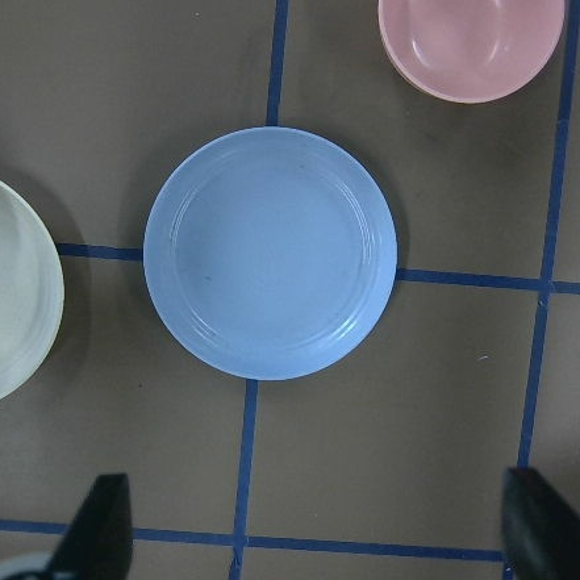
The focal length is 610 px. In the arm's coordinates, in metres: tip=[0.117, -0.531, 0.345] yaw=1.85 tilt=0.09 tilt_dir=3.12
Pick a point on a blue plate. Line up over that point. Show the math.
Blue plate: at (271, 234)
Going straight down, the gripper lands at: (271, 324)
Error right in the image ≈ 0.002 m
Error up in the image ≈ 0.075 m
Image right, in the arm's axes = (cos(yaw), sin(yaw)) = (cos(1.85), sin(1.85)) = (-0.276, 0.961)
Image up, in the arm's axes = (-sin(yaw), cos(yaw)) = (-0.961, -0.276)
Move = error right × image right + error up × image up = 0.002 × (-0.276, 0.961) + 0.075 × (-0.961, -0.276) = (-0.073, -0.019) m
Goal = tip + move = (0.117, -0.531) + (-0.073, -0.019) = (0.044, -0.550) m
Length of the move = √((-0.073)² + (-0.019)²) = 0.075 m
Lined up before moving (within 0.02 m)? 0.075 ≥ 0.02, so no
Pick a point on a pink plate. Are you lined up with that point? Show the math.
Pink plate: at (470, 17)
Going straight down, the gripper lands at: (271, 324)
Error right in the image ≈ 0.162 m
Error up in the image ≈ 0.244 m
Image right, in the arm's axes = (cos(yaw), sin(yaw)) = (cos(1.85), sin(1.85)) = (-0.276, 0.961)
Image up, in the arm's axes = (-sin(yaw), cos(yaw)) = (-0.961, -0.276)
Move = error right × image right + error up × image up = 0.162 × (-0.276, 0.961) + 0.244 × (-0.961, -0.276) = (-0.279, 0.088) m
Goal = tip + move = (0.117, -0.531) + (-0.279, 0.088) = (-0.162, -0.443) m
Length of the move = √((-0.279)² + 0.088²) = 0.293 m
Lined up (within 0.02 m)? 0.293 ≥ 0.02, so no
